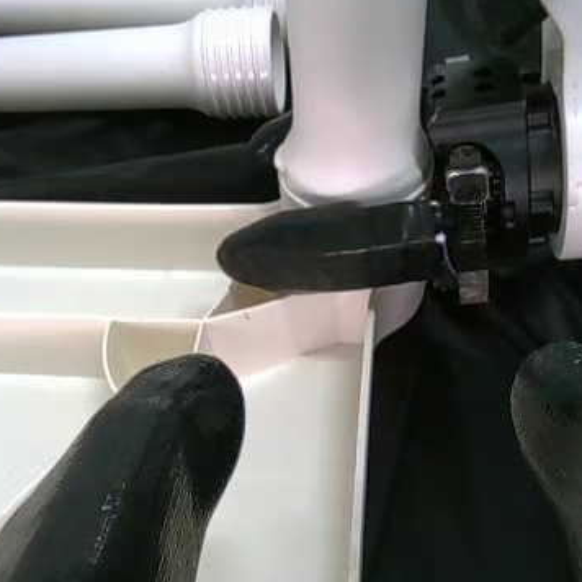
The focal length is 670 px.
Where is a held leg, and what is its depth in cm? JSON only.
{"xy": [357, 58], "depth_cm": 18.0}
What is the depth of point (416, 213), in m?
0.193
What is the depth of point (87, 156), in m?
0.318
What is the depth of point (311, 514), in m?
0.196
